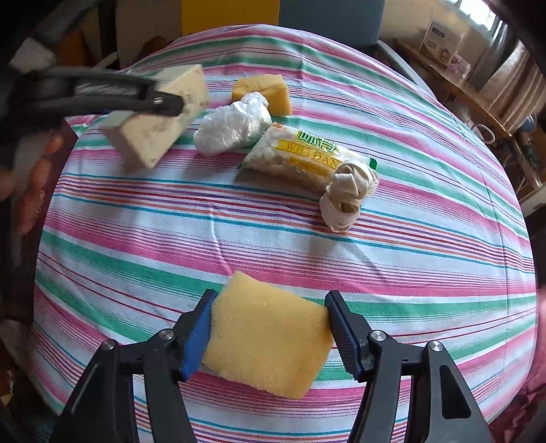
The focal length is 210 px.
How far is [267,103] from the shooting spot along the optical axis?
0.535 feet

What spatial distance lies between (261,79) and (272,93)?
36 millimetres

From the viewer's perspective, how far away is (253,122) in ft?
0.52

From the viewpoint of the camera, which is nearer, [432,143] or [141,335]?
[141,335]

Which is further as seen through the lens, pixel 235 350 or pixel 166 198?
pixel 166 198

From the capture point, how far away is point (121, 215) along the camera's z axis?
0.15m

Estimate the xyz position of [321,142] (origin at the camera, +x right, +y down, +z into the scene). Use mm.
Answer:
(42, -80, 158)

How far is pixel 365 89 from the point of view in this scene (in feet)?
0.79

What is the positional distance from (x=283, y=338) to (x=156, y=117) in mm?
181

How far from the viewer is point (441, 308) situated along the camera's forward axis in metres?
0.14

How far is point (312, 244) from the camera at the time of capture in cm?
15.4

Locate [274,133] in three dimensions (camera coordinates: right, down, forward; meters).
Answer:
(0.002, -0.090, 0.163)

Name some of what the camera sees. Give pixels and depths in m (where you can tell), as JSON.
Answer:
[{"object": "crumpled clear plastic bag", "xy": [235, 124]}, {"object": "knotted white cloth roll", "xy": [348, 194], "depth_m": 0.125}, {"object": "striped cloth", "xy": [273, 232], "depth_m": 0.156}, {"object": "yellow sponge", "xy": [270, 337], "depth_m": 0.096}, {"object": "snack packet", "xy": [297, 157], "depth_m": 0.154}]

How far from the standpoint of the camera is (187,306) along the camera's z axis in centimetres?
13.2

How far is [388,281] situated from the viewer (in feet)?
0.48

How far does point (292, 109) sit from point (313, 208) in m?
0.13

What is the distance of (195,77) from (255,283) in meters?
0.18
